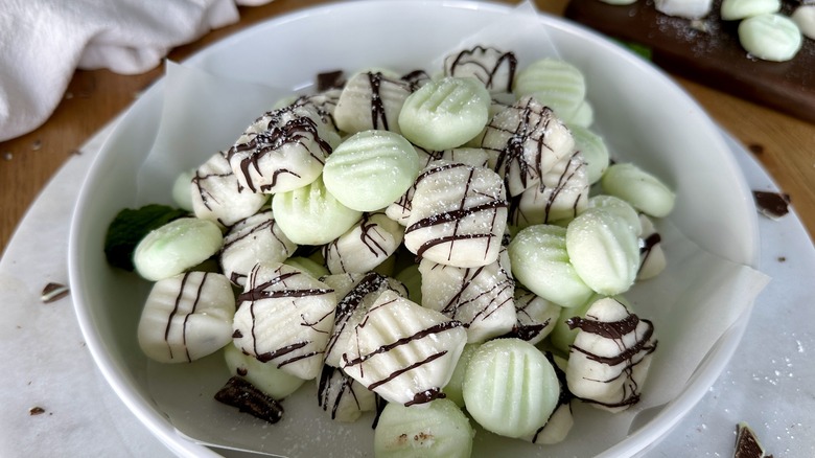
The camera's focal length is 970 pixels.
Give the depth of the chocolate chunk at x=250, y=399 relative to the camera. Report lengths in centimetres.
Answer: About 23.4 centimeters.
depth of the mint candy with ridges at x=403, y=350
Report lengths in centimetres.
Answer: About 21.4 centimeters.
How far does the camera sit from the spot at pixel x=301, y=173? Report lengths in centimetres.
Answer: About 23.2 centimeters.
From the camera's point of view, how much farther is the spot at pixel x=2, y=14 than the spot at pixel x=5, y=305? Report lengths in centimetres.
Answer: About 4.7 centimeters.
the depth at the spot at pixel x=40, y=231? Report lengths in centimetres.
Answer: About 28.3 centimeters.
